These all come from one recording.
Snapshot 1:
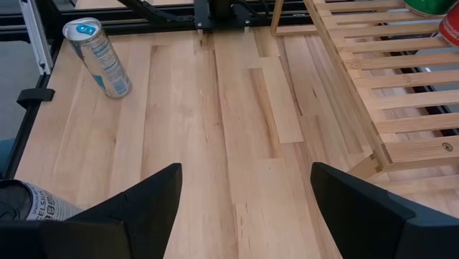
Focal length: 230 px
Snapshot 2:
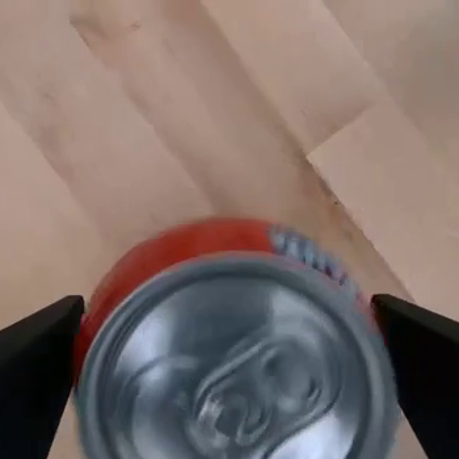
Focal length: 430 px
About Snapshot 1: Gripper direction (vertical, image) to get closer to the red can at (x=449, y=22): up.
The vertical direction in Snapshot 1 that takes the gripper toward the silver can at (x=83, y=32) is up.
